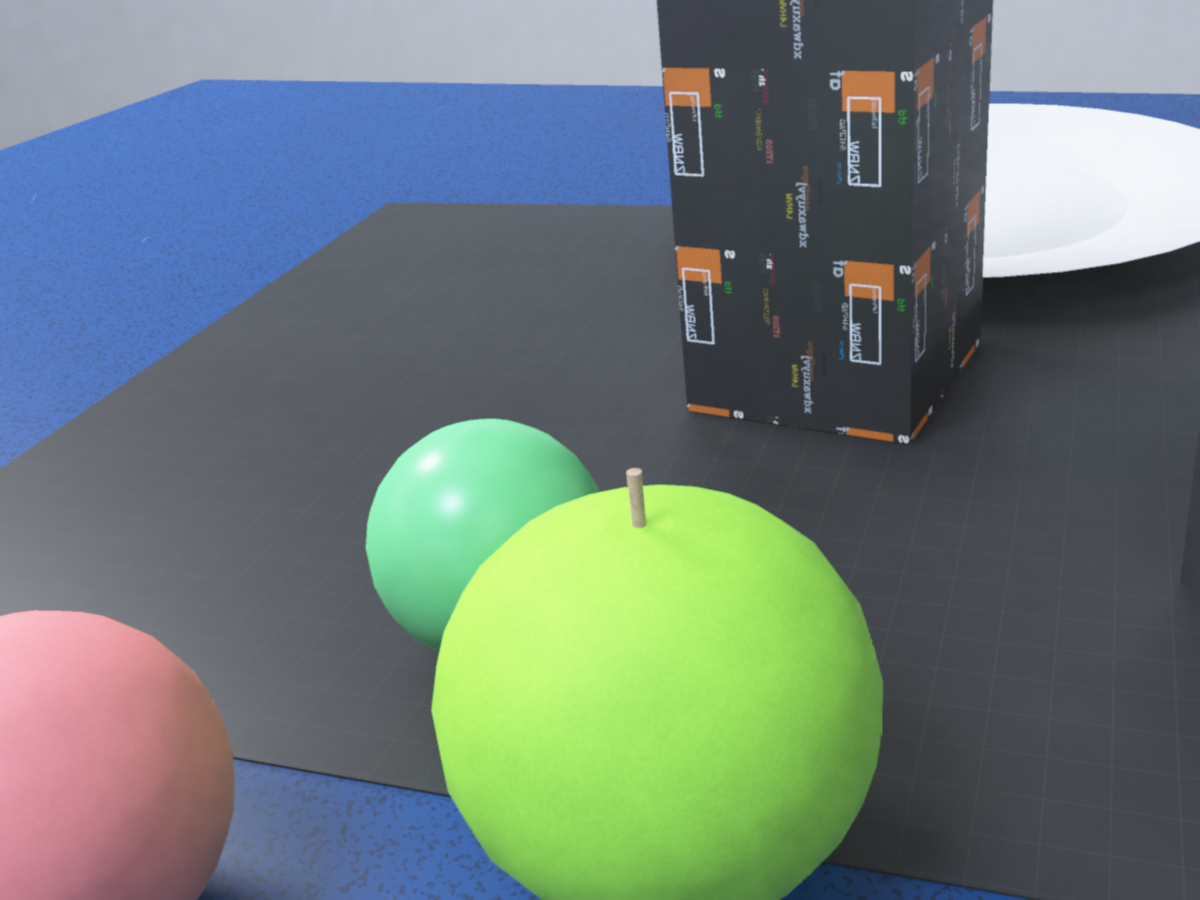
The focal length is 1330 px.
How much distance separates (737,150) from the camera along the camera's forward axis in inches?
14.78

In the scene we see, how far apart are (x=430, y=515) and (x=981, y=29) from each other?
0.748ft

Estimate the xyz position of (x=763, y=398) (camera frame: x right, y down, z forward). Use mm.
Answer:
(50, -16, 409)

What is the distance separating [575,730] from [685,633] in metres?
0.022

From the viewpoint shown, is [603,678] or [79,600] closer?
[603,678]

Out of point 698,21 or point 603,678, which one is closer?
point 603,678

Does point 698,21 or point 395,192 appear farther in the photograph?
point 395,192

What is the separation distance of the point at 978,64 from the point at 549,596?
0.256m

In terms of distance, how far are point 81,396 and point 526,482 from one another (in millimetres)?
265

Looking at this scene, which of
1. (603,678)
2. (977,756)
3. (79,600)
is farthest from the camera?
(79,600)

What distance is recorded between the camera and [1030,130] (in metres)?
0.629

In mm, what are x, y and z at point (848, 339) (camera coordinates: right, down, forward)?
(72, -32, 386)

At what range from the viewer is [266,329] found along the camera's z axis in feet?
1.732

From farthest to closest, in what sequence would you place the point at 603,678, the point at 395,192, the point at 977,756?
the point at 395,192 → the point at 977,756 → the point at 603,678

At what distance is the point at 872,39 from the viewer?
34.3 centimetres

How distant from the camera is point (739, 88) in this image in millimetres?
367

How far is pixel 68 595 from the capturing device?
36.4 centimetres

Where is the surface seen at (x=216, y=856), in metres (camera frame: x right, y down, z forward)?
(-0.069, 0.073, 0.239)

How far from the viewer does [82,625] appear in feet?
0.771

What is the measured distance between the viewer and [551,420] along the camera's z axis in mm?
431

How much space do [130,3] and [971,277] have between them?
4.112m

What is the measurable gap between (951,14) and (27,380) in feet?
1.173

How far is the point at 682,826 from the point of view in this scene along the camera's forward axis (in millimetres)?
203
